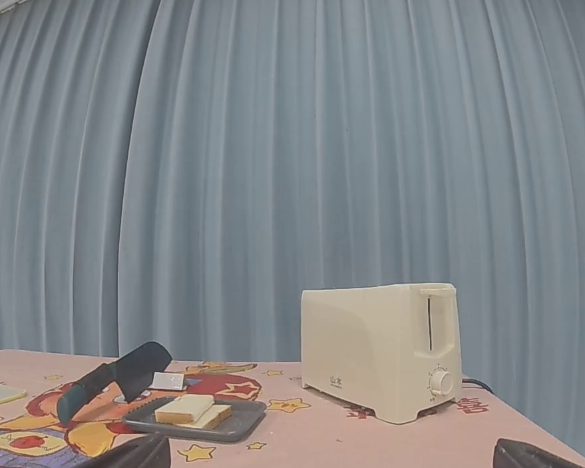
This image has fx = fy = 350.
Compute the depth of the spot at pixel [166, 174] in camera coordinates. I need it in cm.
140.7 centimeters
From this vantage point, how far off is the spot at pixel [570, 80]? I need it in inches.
48.2 inches
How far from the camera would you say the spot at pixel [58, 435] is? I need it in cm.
31.5 centimeters
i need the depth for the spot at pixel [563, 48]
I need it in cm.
125.4 centimeters
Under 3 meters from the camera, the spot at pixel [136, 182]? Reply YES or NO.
YES
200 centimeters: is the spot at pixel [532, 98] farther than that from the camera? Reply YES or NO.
NO
